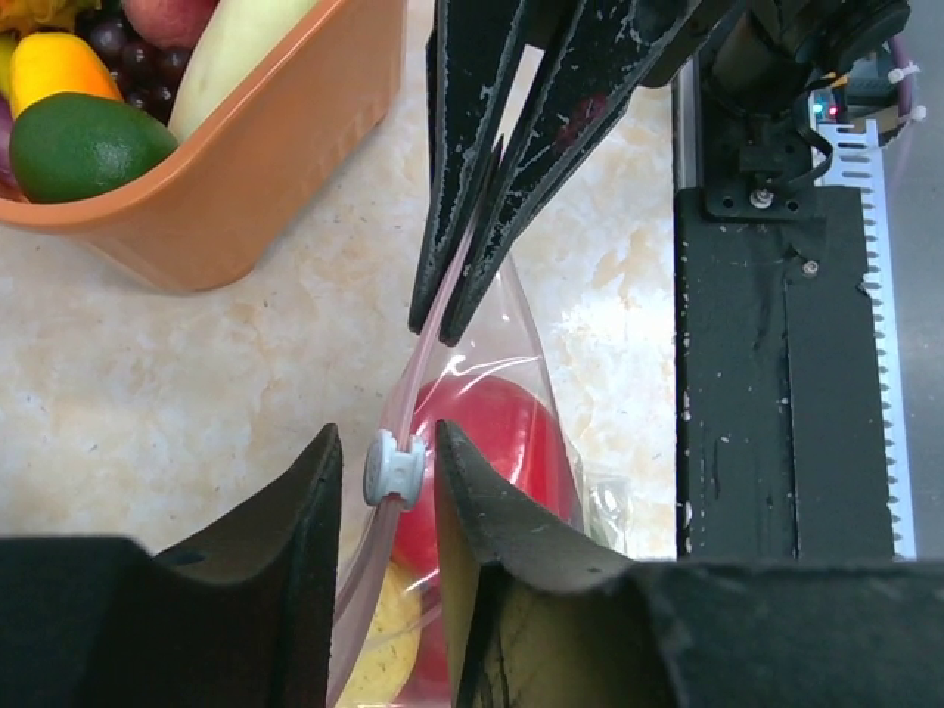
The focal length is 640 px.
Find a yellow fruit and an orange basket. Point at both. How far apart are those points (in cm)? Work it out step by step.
Yellow fruit: pixel (56, 65), depth ≈ 33.1 cm
Orange basket: pixel (183, 227), depth ≈ 30.0 cm
Difference in the image plane ≈ 12.0 cm
Depth difference = 33.1 - 30.0 = 3.1 cm
Straight-line distance = sqrt(difference in the image plane^2 + depth difference^2) = sqrt(12.0^2 + 3.1^2) = 12.4 cm
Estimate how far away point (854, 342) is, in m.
0.389
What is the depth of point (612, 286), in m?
0.411
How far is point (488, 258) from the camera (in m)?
0.136
